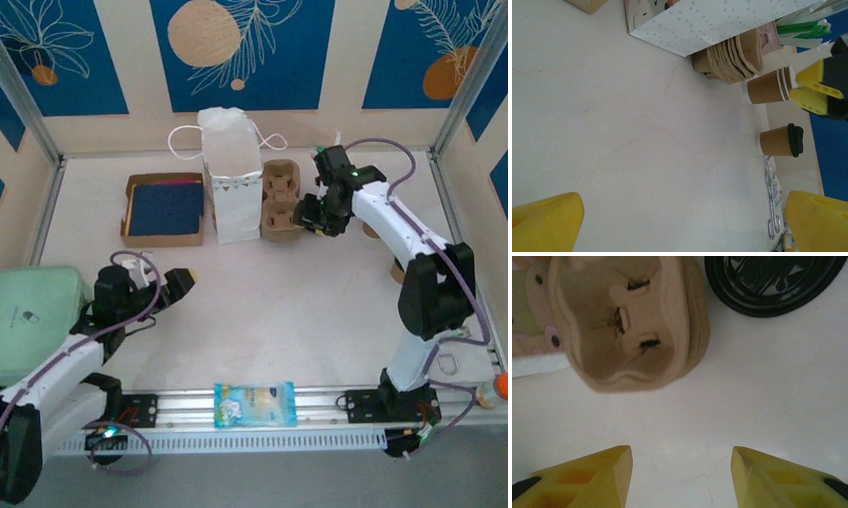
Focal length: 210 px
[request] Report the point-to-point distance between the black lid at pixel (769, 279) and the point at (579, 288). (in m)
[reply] approx. 0.141m
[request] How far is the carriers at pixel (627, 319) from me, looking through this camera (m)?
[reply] approx. 0.173m
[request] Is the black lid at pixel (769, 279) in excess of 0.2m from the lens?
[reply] no
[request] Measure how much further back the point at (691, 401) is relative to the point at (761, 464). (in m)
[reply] approx. 0.155m
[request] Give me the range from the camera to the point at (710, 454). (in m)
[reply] approx. 0.235m
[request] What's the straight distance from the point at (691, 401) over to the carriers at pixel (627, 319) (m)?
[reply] approx. 0.108m
